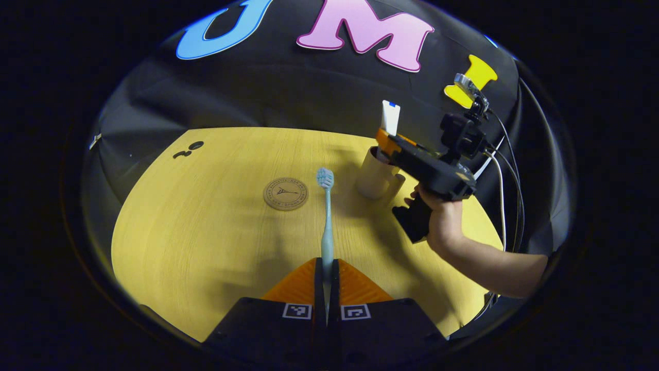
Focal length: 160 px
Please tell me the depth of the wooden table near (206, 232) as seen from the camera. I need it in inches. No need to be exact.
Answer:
Looks like 8 inches.
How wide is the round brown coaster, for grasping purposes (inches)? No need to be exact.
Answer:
I'd say 3 inches.
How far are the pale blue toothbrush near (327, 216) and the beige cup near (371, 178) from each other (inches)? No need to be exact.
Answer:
Looks like 8 inches.
